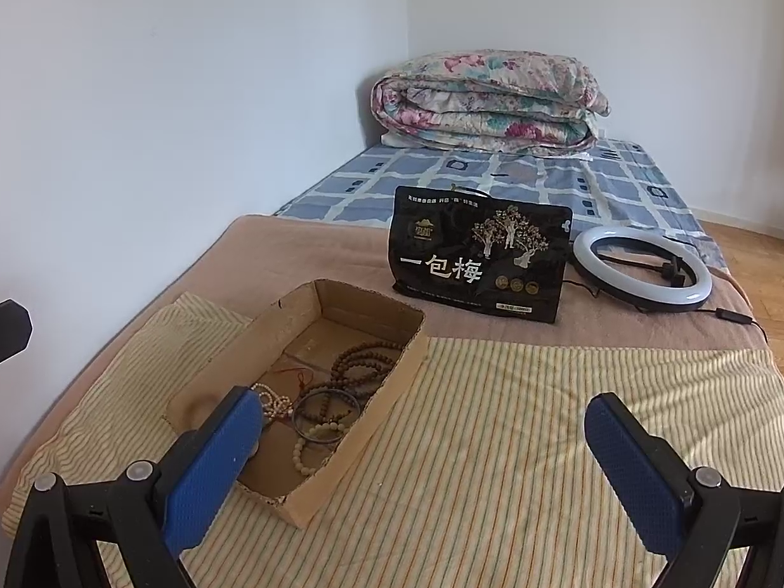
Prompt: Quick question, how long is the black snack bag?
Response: About 0.231 m.

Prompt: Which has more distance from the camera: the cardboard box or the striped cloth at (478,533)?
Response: The cardboard box.

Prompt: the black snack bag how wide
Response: About 0.153 m.

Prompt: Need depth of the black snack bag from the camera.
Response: About 0.499 m.

